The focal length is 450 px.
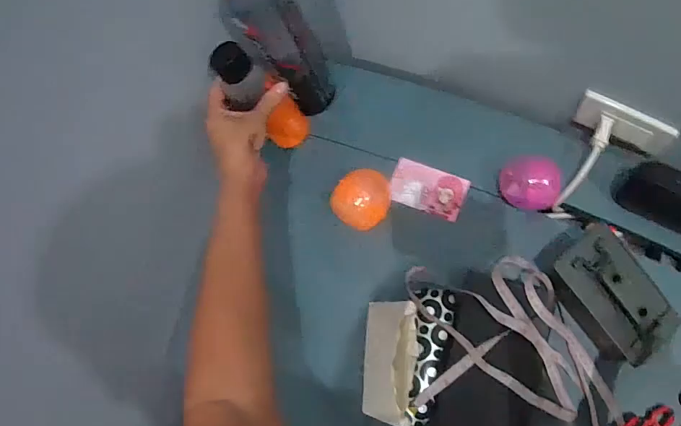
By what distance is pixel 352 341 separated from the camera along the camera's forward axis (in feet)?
1.655

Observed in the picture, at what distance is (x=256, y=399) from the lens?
33.6 centimetres

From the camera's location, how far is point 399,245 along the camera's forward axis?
1.715 feet

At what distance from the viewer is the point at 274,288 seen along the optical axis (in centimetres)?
54.6

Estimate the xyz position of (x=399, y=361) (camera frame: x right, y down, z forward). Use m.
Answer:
(0.055, 0.144, 0.414)

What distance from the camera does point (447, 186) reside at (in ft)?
1.730

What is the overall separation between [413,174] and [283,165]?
17.4cm

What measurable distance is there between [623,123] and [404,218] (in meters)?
0.291

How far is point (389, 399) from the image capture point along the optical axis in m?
0.408

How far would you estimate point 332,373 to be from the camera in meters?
0.500

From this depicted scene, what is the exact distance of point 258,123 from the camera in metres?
0.454

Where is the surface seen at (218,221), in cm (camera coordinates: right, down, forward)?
(-11.4, 0.5, 40.3)

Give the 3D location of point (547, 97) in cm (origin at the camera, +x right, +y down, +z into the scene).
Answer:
(25.1, -15.5, 51.0)

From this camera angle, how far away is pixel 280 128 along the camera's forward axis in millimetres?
558
